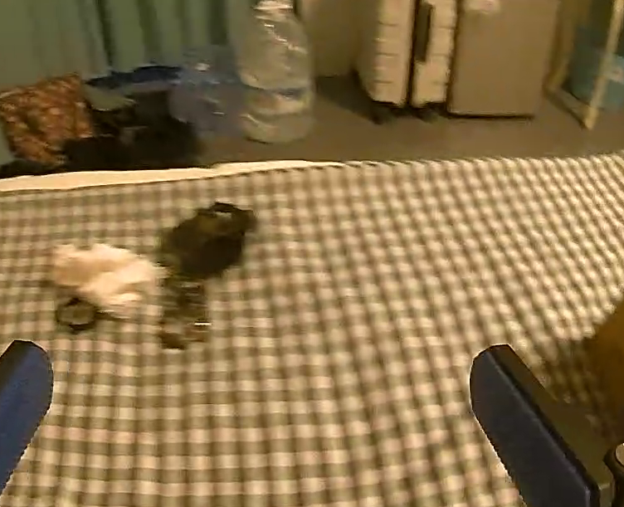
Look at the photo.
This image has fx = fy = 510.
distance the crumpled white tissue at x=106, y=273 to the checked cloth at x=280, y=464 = 0.212m
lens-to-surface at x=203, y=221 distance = 0.455m
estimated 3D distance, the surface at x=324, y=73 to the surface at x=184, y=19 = 0.640m
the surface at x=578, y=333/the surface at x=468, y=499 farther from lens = the surface at x=578, y=333
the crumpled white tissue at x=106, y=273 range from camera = 0.409m
